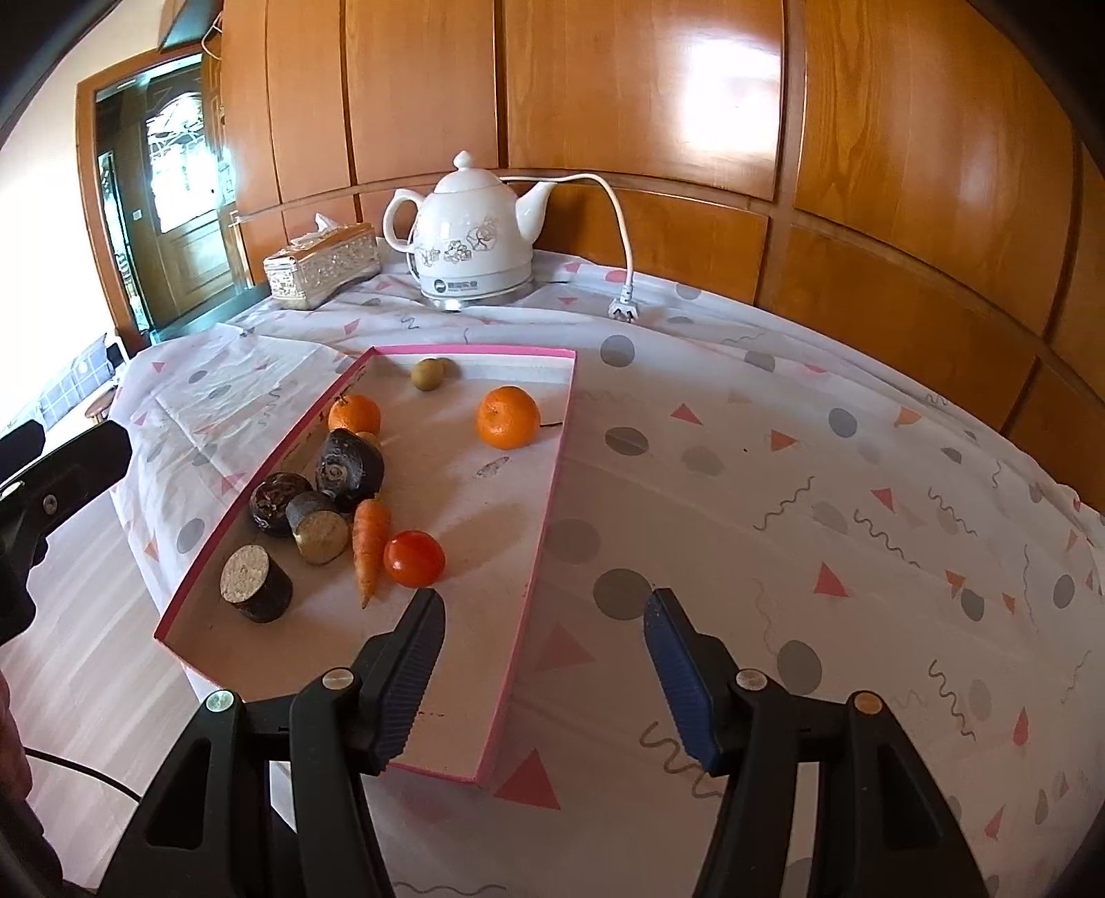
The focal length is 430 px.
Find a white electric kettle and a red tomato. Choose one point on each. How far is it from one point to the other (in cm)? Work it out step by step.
White electric kettle: at (474, 235), depth ≈ 42.0 cm
Red tomato: at (412, 556), depth ≈ 19.7 cm
Gap in the image plane ≈ 31.7 cm
Depth gap = 42.0 - 19.7 = 22.3 cm
Total distance = √(gap in the image plane² + depth gap²) = √(31.7² + 22.3²) = 38.8 cm
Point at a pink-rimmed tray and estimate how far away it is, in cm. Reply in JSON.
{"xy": [454, 488], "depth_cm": 26.0}
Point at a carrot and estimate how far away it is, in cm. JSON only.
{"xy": [370, 519], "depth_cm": 21.6}
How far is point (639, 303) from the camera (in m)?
0.486
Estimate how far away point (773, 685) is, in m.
0.070
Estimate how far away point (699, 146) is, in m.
0.347
